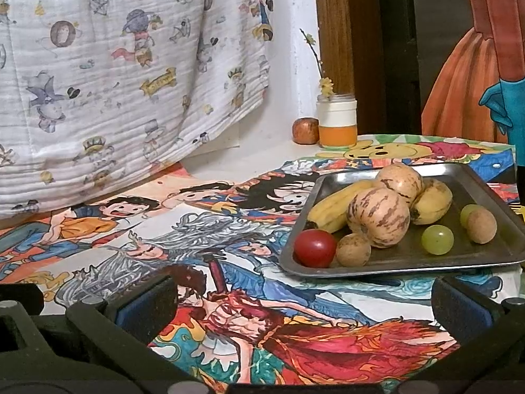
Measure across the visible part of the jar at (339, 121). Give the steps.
Physical span ≈ 7.6 cm
Edges: (319, 121), (357, 121)
Span in pixels = 357 - 319 = 38 px
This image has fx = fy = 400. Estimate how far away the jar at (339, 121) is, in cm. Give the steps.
Depth = focal length × physical span / span in pixels = 400 × 7.6 / 38 = 80.0 cm
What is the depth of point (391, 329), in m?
0.214
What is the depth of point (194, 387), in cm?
5.5
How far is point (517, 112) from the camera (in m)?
0.857
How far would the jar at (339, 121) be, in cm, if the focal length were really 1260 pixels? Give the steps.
Depth = focal length × physical span / span in pixels = 1260 × 7.6 / 38 = 252.0 cm
